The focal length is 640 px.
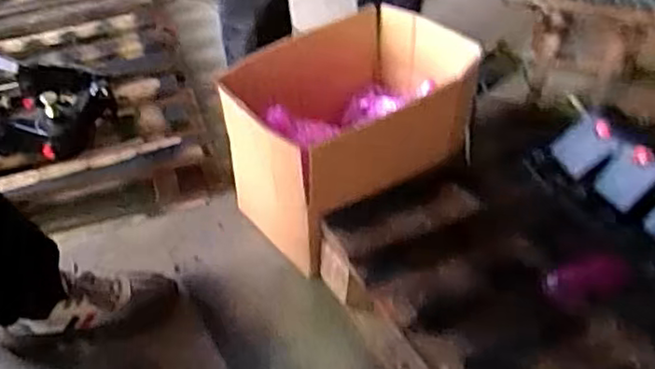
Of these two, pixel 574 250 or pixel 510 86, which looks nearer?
pixel 574 250

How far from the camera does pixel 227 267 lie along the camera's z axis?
3.132ft

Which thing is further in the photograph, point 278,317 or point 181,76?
point 181,76

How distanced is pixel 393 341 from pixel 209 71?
75.5cm

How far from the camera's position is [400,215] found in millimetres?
865

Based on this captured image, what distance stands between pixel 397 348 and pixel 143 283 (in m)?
0.360

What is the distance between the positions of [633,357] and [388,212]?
316 millimetres

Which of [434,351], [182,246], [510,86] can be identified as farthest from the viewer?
[510,86]

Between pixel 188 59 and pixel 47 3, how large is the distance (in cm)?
39.1

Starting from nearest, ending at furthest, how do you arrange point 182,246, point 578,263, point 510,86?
1. point 578,263
2. point 182,246
3. point 510,86

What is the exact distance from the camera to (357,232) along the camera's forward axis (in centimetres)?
85.2

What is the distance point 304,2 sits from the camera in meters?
1.676

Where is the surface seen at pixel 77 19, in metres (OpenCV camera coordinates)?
(-0.554, -0.368, 1.351)

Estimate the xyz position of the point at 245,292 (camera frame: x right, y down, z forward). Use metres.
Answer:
(-0.120, 0.157, 0.921)

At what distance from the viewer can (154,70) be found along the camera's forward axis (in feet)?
3.972

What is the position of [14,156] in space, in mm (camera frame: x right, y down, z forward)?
(-523, -47, 1005)

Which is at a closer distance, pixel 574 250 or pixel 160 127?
pixel 574 250

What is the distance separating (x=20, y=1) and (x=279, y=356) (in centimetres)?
111.1

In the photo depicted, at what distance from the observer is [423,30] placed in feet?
3.306

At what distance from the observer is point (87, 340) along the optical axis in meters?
0.853

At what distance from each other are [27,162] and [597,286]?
860 mm

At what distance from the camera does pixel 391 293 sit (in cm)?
79.1

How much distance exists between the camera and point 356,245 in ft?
2.777
